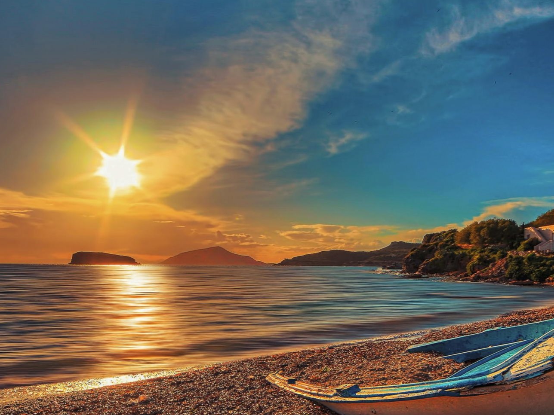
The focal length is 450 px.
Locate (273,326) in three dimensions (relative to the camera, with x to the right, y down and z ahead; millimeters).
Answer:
(-159, 5375, 20024)

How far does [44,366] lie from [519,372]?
1175 centimetres

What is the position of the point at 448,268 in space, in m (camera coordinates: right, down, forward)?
(28.79, 10.38, 75.38)

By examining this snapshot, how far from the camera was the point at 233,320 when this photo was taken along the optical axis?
2256 centimetres

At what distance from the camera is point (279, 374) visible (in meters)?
9.43

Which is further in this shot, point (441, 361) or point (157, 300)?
point (157, 300)

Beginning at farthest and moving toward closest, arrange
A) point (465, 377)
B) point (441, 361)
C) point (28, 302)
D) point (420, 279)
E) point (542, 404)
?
point (420, 279) → point (28, 302) → point (441, 361) → point (465, 377) → point (542, 404)

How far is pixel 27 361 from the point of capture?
1266 centimetres

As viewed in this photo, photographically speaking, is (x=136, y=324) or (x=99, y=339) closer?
(x=99, y=339)

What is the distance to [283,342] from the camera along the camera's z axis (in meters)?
15.6

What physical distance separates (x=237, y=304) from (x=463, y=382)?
92.0 feet

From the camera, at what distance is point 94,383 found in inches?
391

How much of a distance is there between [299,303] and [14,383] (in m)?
24.2

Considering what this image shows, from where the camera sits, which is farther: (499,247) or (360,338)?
(499,247)

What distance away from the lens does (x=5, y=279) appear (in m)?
79.5

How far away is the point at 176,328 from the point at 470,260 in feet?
200

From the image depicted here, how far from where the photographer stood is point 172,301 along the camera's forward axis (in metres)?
36.5

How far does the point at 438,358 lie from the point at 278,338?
806 cm

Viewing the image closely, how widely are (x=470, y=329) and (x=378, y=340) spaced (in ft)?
12.5

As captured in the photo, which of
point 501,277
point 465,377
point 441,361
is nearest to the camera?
point 465,377

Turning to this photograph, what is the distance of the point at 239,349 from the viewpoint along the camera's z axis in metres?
14.3

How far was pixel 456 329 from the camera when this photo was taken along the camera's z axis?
52.0ft

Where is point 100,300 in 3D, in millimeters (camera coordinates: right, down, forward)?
(-15004, 7969, 38412)
